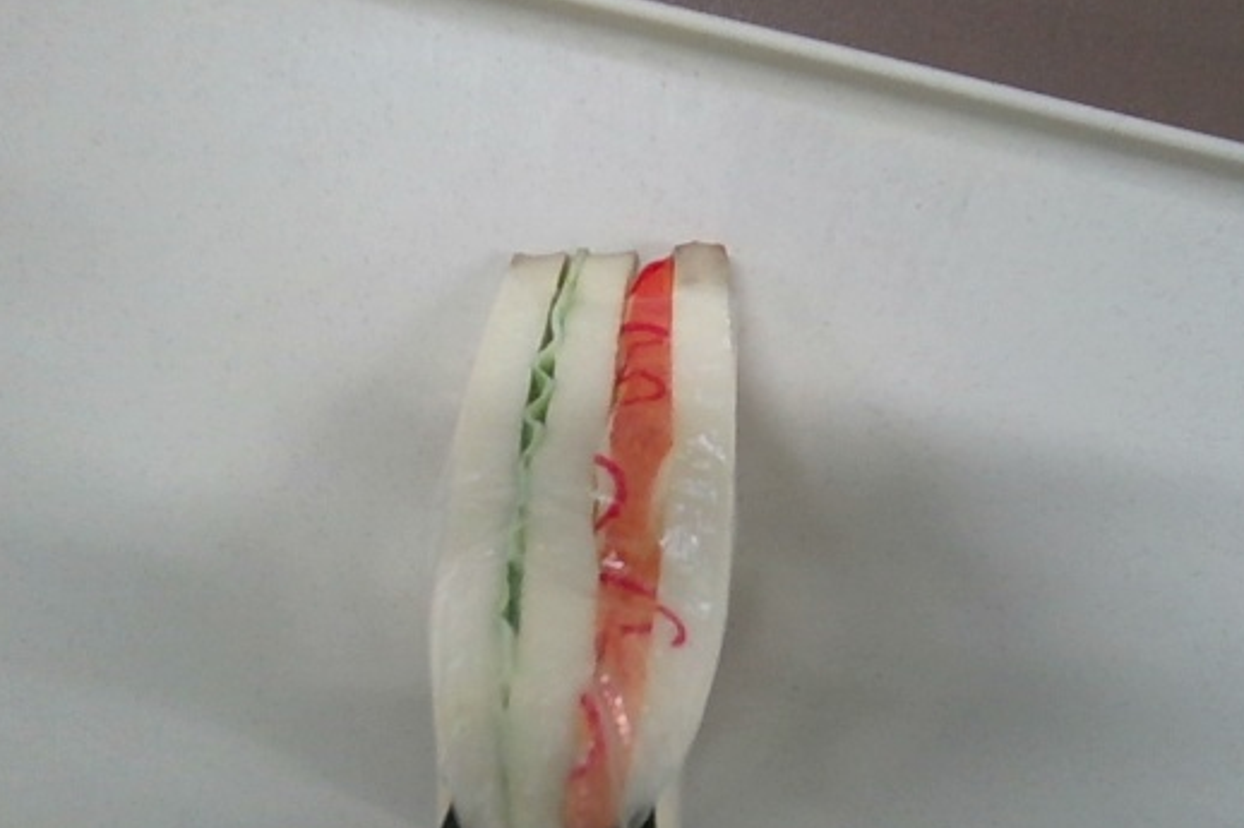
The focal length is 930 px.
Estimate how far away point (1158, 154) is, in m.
0.189
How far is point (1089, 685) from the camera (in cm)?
22.4
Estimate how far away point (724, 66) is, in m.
0.190
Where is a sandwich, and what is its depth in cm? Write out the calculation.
Position in the image: (589, 589)
Edge pixels: (430, 656), (713, 674)
Span in pixels = √((713 − 430)² + (674 − 656)²) = 284 px
Actual span ≈ 4.6 cm
Depth = focal length × actual span / span in pixels = 930 × 4.6 / 284 = 15.1 cm
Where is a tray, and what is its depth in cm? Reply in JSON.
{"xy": [169, 418], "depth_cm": 21.7}
